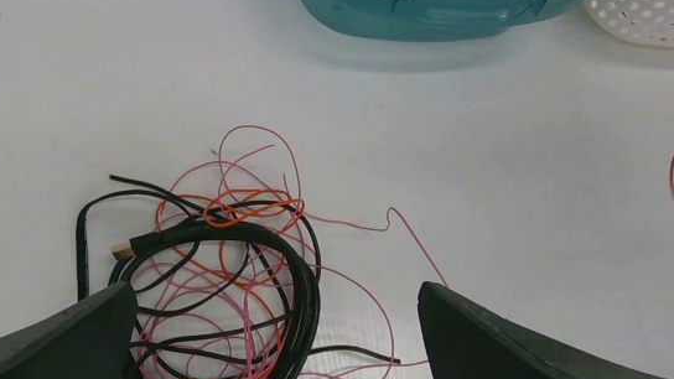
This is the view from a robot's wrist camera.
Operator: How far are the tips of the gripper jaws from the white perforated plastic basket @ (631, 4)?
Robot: Approximately 41.1 cm.
